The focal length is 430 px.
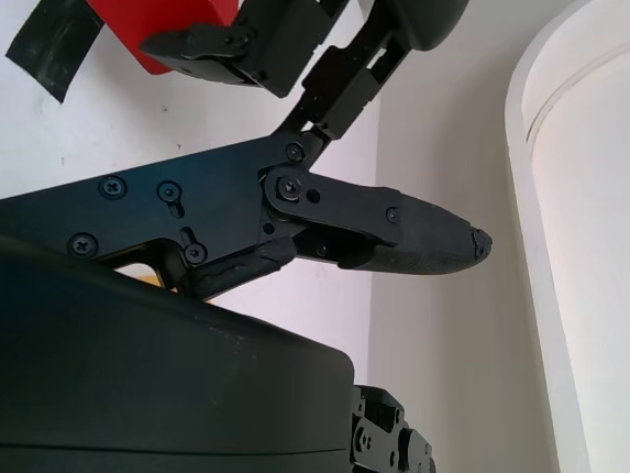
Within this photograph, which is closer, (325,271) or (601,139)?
(325,271)

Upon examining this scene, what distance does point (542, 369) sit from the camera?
1.400ft

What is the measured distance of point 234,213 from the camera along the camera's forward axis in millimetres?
82

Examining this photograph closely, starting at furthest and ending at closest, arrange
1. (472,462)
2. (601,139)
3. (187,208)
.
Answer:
(601,139), (472,462), (187,208)

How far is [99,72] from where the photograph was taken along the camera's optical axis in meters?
0.236

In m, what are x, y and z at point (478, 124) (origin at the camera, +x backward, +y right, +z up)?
(-0.716, 0.272, 0.185)

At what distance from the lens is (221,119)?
34.1 centimetres

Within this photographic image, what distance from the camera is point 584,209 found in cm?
59.7

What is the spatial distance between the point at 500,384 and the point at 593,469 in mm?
126

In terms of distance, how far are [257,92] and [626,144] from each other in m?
0.544

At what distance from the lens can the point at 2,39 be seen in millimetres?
189

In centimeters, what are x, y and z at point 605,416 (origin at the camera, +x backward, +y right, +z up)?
(-48.8, 33.7, -20.9)

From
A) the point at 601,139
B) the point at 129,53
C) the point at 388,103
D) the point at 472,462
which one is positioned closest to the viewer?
the point at 129,53

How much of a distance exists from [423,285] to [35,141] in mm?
537

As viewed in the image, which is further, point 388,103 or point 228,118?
point 388,103

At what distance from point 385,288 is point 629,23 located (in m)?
0.562

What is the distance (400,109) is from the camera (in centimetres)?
79.6

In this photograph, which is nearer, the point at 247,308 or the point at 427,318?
the point at 247,308

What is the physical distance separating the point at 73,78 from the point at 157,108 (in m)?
0.060

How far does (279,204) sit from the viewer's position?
0.086 m

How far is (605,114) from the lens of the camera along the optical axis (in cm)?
64.4

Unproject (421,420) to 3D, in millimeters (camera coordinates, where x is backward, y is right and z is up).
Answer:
(-557, 140, -241)

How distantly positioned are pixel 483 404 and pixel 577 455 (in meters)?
0.161
